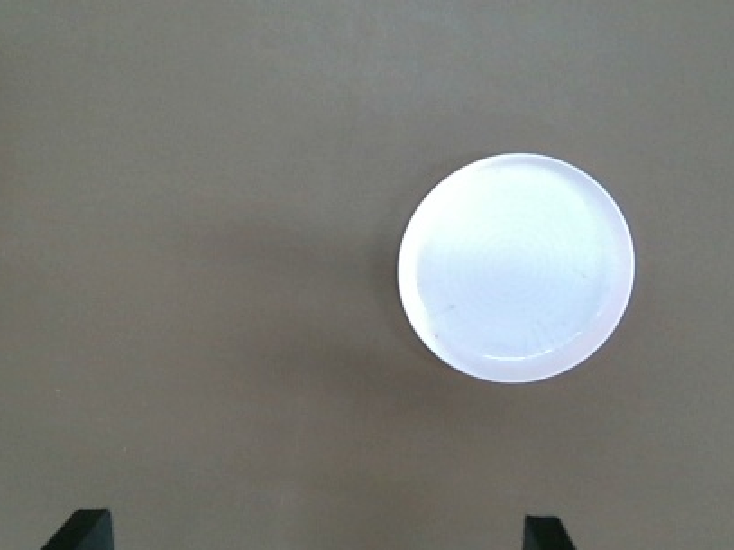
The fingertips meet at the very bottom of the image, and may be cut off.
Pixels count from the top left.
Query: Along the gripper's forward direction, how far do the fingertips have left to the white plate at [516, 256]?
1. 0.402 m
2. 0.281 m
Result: 1
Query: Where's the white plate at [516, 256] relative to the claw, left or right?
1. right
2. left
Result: 1
